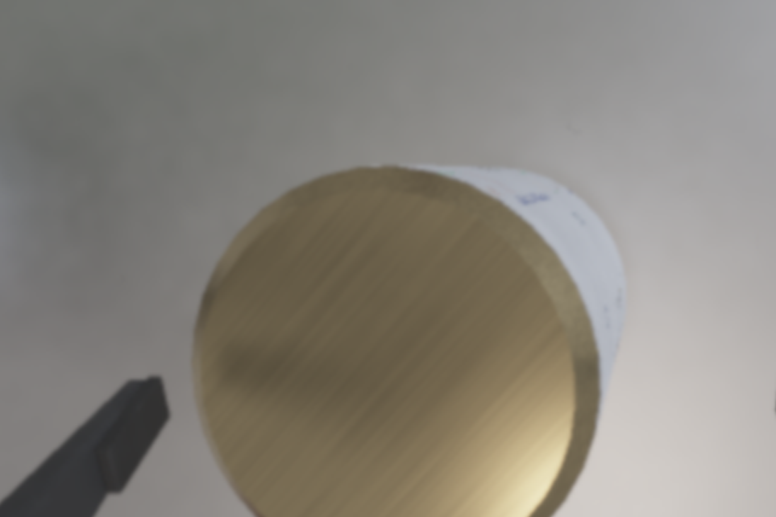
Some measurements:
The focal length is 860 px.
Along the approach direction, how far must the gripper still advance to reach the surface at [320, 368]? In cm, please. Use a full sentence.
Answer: To be level with the surface at [320, 368], the gripper must still advance 0.9cm.
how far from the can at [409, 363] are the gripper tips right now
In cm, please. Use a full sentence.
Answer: The can at [409, 363] is located 1.3cm from the end effector's fingertips.
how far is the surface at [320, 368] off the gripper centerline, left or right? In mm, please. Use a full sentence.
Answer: For the fingers to line up with the surface at [320, 368], the hand should shift 26mm left.
